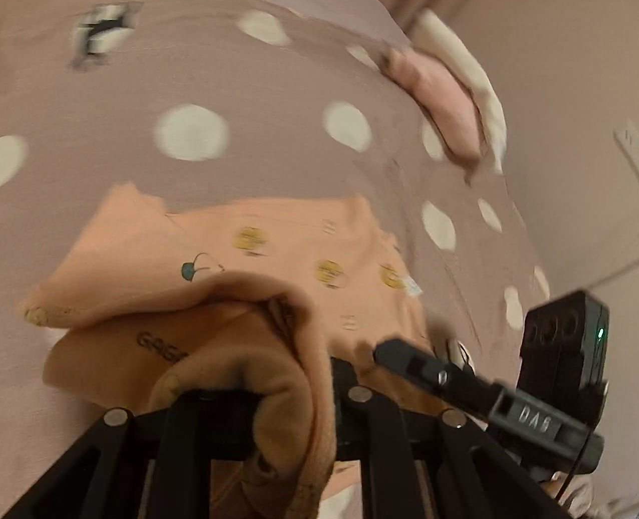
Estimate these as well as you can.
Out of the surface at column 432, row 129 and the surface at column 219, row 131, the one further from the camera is the surface at column 432, row 129.
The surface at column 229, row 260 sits 20.9 centimetres from the camera.
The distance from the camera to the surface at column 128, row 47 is 20.5 centimetres.
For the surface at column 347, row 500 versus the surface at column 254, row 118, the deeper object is the surface at column 254, row 118.
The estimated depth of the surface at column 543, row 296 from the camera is 47.1 centimetres.
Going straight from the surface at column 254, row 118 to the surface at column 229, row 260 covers 15.6 centimetres.
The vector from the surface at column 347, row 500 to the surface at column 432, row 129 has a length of 49.3 centimetres.
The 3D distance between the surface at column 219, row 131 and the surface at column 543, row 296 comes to 59.2 centimetres.
